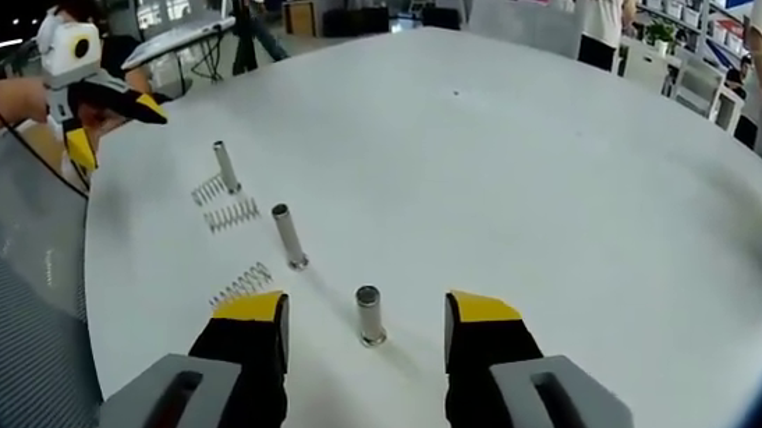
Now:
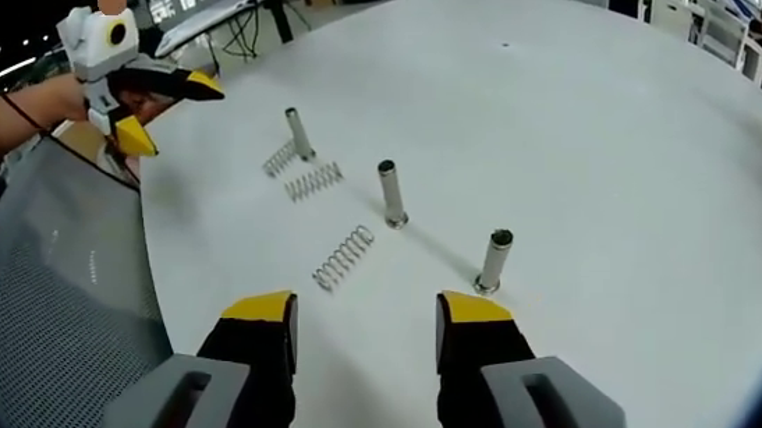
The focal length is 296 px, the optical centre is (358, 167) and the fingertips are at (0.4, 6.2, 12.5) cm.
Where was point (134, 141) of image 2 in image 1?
[80, 153]
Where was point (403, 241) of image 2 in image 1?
[298, 283]
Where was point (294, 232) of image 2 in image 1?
[205, 260]
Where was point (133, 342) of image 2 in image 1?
[63, 341]
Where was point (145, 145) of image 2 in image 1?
[88, 158]
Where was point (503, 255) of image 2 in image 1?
[375, 312]
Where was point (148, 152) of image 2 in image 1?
[90, 165]
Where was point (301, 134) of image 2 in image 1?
[228, 167]
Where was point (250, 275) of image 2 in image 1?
[163, 294]
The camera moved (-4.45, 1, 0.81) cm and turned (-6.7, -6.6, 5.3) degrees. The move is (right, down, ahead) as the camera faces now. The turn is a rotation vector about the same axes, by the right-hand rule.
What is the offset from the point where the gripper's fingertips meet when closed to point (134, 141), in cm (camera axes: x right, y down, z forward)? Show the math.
In image 1: (80, 153)
Lens distortion: too large to triangulate
Depth by eye ≈ 18.5 cm
Right of the camera ≈ -17.8 cm
Down from the camera ≈ -2.0 cm
From the fingertips = (right, down, depth) - fingertips = (-17.8, -2.0, 18.5) - (0.4, 6.2, 12.5) = (-18.2, -8.2, 6.0) cm
Is that point where the fingertips would close? no
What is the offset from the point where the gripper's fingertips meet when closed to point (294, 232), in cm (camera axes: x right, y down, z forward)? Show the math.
In image 1: (205, 260)
Lens distortion: too large to triangulate
Depth by eye ≈ 23.5 cm
Right of the camera ≈ -5.2 cm
Down from the camera ≈ 5.3 cm
From the fingertips = (right, down, depth) - fingertips = (-5.2, 5.3, 23.5) - (0.4, 6.2, 12.5) = (-5.6, -0.9, 11.0) cm
Is that point where the fingertips would close? no
